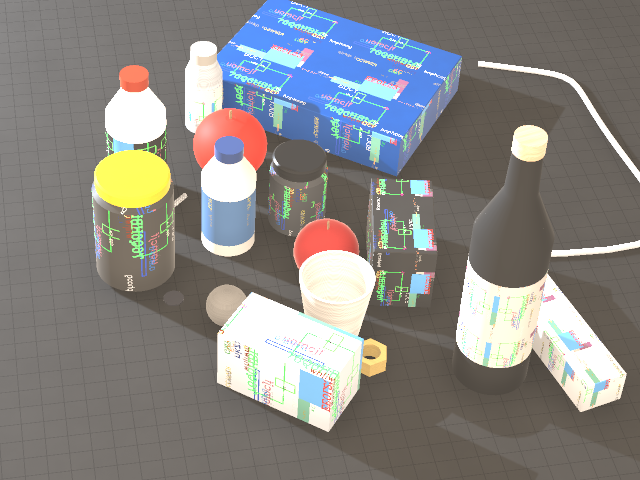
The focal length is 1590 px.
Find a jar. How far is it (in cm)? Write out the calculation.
Position in the image: (134, 220)
Endpoints: (131, 150), (135, 291)
Span in the image = sqrt((135 - 131)^2 + (291 - 150)^2) = 141 px
Actual span ≈ 14.7 cm
Depth = focal length * actual span / span in the image = 1590 * 14.7 / 141 = 165.8 cm
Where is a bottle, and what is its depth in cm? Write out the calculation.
Position in the image: (202, 84)
Endpoints: (203, 41), (203, 118)
Span in the image = 118 - 41 = 77 px
Actual span ≈ 9.0 cm
Depth = focal length * actual span / span in the image = 1590 * 9.0 / 77 = 185.8 cm
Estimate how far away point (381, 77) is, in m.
1.863
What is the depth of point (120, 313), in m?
1.637
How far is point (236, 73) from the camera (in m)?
1.855
